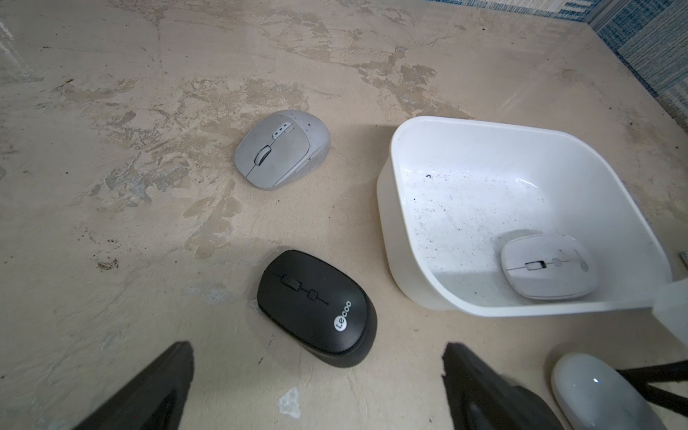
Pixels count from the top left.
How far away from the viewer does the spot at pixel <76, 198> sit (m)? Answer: Around 0.192 m.
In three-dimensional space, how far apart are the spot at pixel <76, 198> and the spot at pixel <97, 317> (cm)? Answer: roughly 9.4 cm
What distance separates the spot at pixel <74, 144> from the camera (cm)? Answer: Close to 20.8 cm.
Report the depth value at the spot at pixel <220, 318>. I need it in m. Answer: The camera is 0.190 m from the spot at pixel <220, 318>.
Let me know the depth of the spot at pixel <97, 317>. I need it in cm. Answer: Its depth is about 16.8 cm.
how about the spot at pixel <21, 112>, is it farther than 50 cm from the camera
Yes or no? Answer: No.
